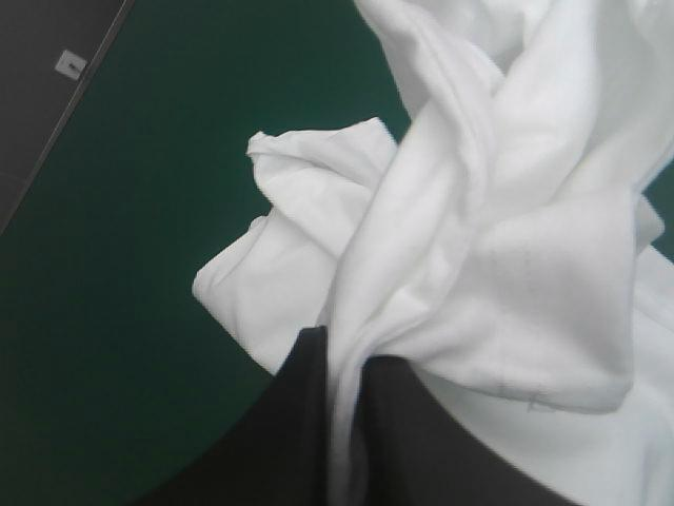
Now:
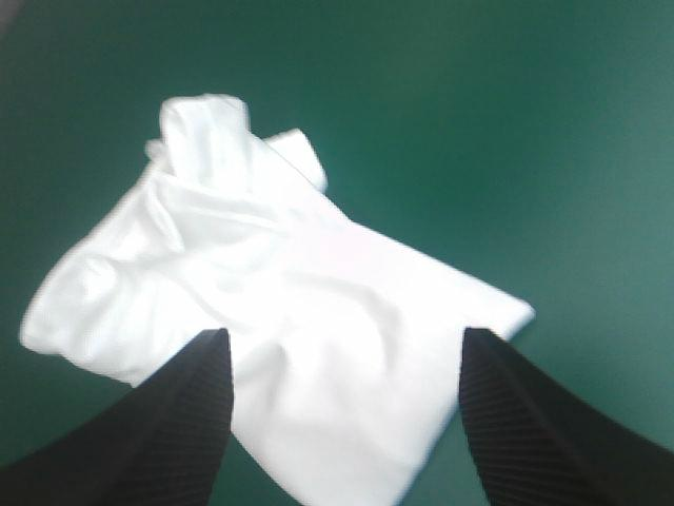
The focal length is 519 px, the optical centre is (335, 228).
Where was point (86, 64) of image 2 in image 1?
[199, 75]
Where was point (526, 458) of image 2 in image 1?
on the gripper
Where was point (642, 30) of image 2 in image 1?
out of view
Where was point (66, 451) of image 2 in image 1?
on the gripper
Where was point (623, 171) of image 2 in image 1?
out of view
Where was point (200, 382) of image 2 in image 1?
on the gripper
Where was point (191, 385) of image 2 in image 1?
on the gripper
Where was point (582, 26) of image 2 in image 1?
out of view
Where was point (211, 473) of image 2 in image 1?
on the gripper
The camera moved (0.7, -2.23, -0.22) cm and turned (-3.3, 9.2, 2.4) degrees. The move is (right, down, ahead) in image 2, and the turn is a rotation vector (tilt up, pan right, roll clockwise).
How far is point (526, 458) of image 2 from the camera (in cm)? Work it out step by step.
In image 1: it moves with the camera, so can't triangulate
Depth by eye ≈ 8.4 cm
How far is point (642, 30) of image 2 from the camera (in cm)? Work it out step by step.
In image 1: out of view, so can't triangulate
Depth by eye ≈ 28.8 cm
